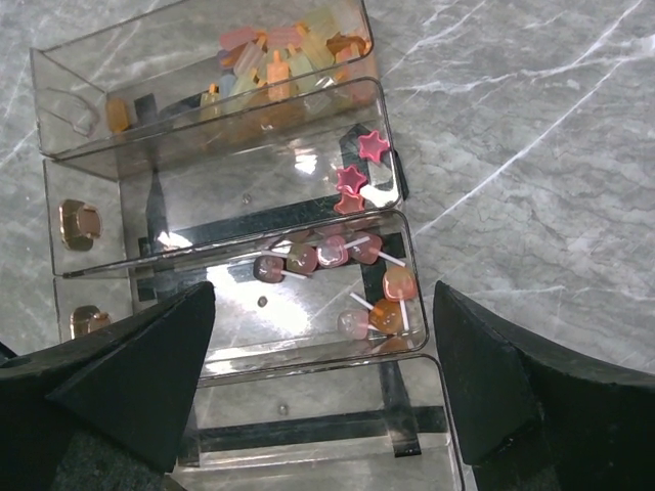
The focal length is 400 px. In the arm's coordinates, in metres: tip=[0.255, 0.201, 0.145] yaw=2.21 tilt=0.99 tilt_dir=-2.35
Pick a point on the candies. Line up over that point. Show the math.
Candies: at (277, 57)
Going straight down, the gripper lands at: (372, 288)
Error right in the picture ≈ -0.064 m
Error up in the picture ≈ 0.166 m
Picture right, in the arm's axes = (cos(yaw), sin(yaw)) = (cos(2.21), sin(2.21)) = (-0.597, 0.803)
Picture up, in the arm's axes = (-sin(yaw), cos(yaw)) = (-0.803, -0.597)
Move = error right × picture right + error up × picture up = -0.064 × (-0.597, 0.803) + 0.166 × (-0.803, -0.597) = (-0.095, -0.150) m
New position = tip + move = (0.255, 0.201) + (-0.095, -0.150) = (0.160, 0.051) m
Distance to move = √((-0.095)² + (-0.150)²) = 0.178 m
Lined up to begin with (within 0.02 m)? 0.178 ≥ 0.02, so no
